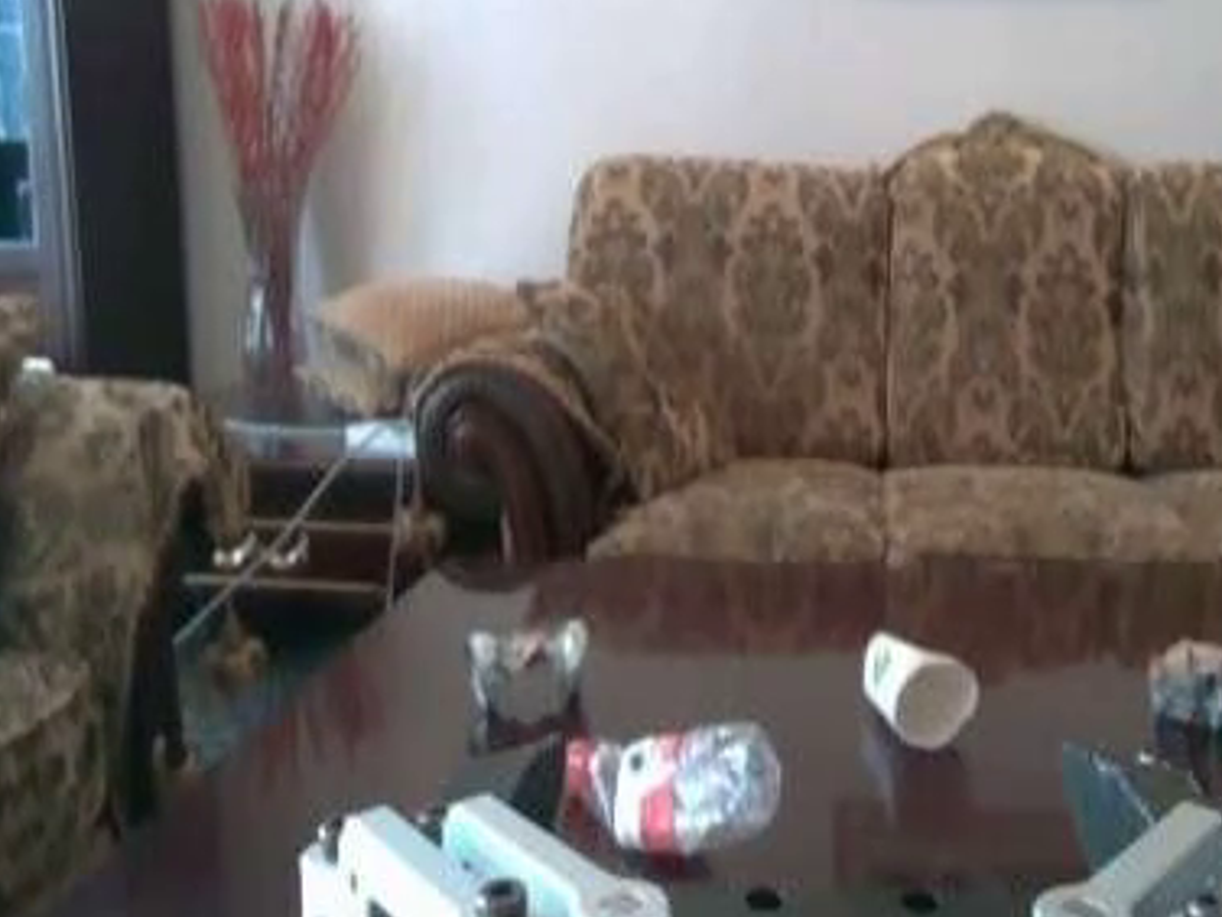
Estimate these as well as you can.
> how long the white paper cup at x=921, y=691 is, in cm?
9.8 cm
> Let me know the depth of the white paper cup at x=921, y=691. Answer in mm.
943 mm
